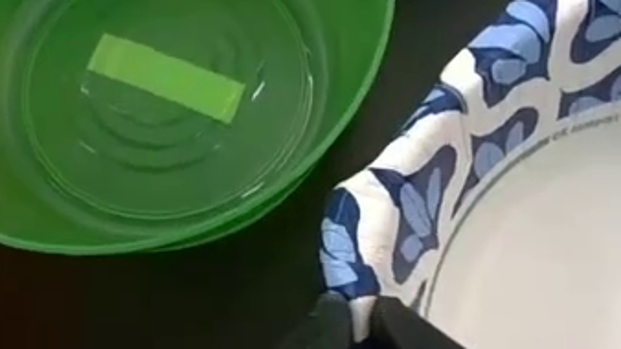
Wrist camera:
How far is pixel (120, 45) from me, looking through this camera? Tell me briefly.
17 cm or so.

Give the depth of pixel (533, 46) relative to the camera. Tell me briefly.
Somewhere near 13 cm.

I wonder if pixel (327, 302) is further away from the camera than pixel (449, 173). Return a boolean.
false

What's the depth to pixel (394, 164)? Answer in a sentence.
The camera is 12 cm from pixel (394, 164).

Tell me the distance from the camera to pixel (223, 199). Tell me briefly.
Estimated at 16 cm.

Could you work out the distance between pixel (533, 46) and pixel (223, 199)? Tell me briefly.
About 8 cm, straight-line.

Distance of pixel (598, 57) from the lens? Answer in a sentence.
That's 14 cm.

